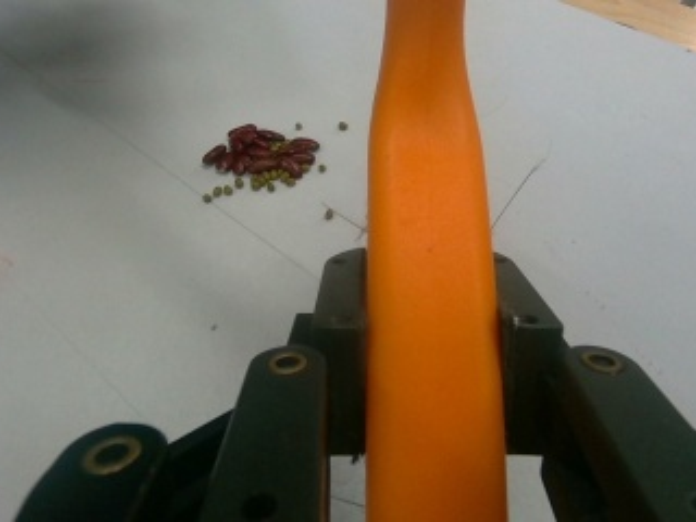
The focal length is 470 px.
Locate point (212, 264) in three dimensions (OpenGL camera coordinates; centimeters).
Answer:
(-6.5, -0.2, -23.0)

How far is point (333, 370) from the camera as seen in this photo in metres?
0.080

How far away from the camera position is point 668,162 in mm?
257

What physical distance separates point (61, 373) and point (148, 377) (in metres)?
0.037

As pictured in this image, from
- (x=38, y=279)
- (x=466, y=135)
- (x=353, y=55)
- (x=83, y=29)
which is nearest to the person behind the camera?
(x=466, y=135)

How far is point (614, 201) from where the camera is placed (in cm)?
24.3

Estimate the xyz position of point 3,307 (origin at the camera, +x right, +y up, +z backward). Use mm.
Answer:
(-156, -21, -221)

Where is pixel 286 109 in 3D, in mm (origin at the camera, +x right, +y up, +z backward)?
(-37, 92, -288)

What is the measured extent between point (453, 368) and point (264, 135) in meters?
0.220

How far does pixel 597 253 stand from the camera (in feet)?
0.742

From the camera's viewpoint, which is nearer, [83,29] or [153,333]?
[153,333]

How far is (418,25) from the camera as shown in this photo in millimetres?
108

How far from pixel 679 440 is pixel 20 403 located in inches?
8.93

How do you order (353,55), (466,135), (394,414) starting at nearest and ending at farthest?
1. (394,414)
2. (466,135)
3. (353,55)

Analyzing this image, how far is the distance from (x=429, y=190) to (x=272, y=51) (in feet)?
0.887

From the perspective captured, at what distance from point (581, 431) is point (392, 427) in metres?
0.029

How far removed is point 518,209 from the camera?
24.2cm

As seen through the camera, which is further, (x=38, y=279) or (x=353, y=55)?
(x=353, y=55)

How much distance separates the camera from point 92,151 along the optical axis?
27.5 centimetres

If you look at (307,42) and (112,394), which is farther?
(307,42)

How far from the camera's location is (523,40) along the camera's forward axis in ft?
1.066

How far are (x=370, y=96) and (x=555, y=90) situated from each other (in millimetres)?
119

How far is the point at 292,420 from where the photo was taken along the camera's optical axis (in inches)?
2.38
